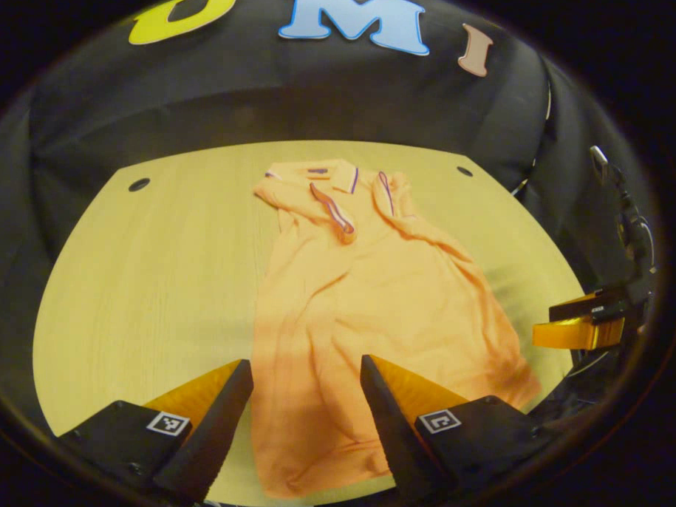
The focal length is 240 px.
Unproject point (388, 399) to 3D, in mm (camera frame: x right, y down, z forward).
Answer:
(27, 78, 91)

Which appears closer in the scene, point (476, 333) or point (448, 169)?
point (476, 333)

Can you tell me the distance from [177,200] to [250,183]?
0.503 ft

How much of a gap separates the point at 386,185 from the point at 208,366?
0.419 metres

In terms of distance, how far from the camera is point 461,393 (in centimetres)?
20.1

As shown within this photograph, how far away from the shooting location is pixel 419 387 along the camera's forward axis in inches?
3.90

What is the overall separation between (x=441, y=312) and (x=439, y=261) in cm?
8.9

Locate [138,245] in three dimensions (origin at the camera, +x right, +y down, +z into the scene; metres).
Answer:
(-0.326, -0.019, 0.288)

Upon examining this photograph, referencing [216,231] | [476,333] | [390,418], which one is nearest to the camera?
[390,418]

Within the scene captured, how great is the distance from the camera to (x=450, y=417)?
0.206ft

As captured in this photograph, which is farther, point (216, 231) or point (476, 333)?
point (216, 231)

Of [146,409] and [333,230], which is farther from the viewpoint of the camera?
[333,230]

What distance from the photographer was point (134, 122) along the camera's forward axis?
1.171 ft

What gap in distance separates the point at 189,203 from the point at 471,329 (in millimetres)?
512

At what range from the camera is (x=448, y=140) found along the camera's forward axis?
0.653m

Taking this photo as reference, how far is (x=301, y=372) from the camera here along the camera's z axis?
0.207m

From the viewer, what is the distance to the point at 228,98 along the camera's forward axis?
41.8 centimetres

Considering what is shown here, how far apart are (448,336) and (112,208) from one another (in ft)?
2.246

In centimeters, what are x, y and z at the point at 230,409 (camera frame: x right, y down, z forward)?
(-4.9, 8.7, 8.2)

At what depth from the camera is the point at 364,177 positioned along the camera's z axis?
466mm

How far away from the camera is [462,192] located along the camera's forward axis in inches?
20.50

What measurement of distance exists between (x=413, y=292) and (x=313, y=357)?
5.98 inches

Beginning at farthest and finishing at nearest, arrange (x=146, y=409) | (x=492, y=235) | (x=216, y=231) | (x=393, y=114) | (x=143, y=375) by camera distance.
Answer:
(x=393, y=114), (x=492, y=235), (x=216, y=231), (x=143, y=375), (x=146, y=409)
